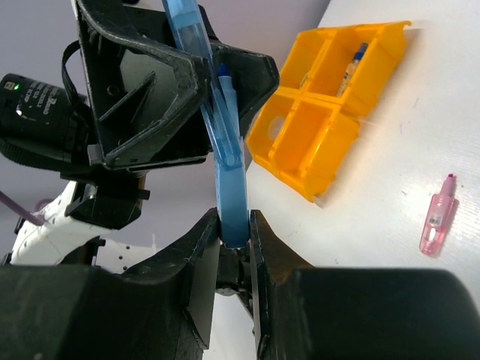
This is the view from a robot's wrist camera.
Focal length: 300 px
Next: overall length of the pink highlighter at pixel [439, 217]. Answer in meters.
0.115 meters
